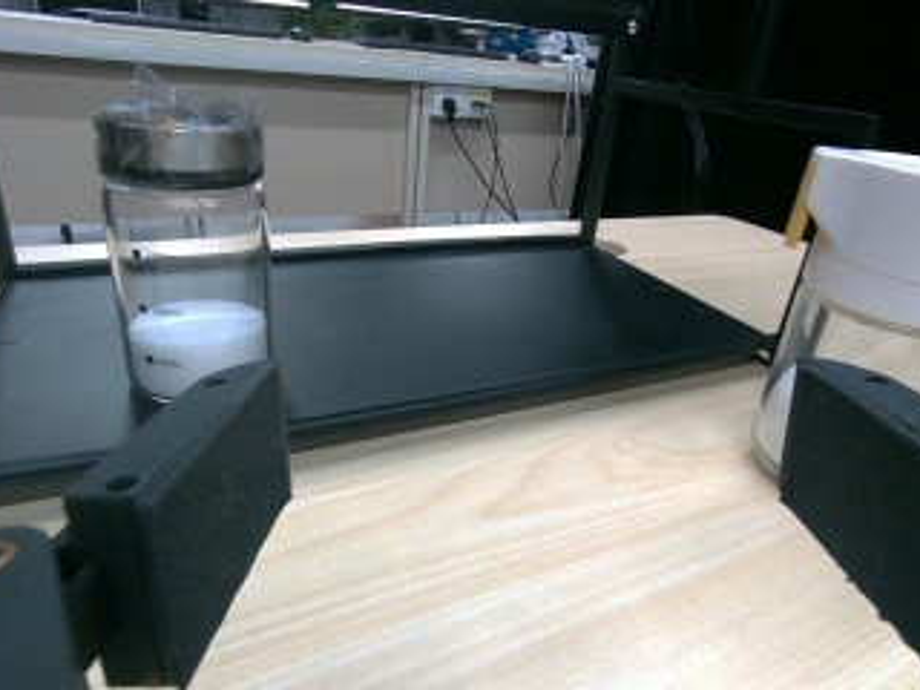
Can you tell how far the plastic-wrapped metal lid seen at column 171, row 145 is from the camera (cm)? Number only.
20.5
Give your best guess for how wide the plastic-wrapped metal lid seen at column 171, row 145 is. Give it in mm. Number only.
27
